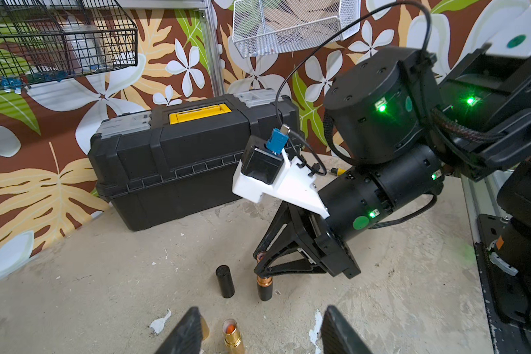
From the hand's current position, the small black cylinder at x=223, y=272 is to the left.
The lateral move that lines the hand up with the black toolbox at x=164, y=155 is 180 millimetres to the left.
Counting only the direction the gripper points, the small black cylinder at x=223, y=272 is ahead of the jaw tips by 172 millimetres.
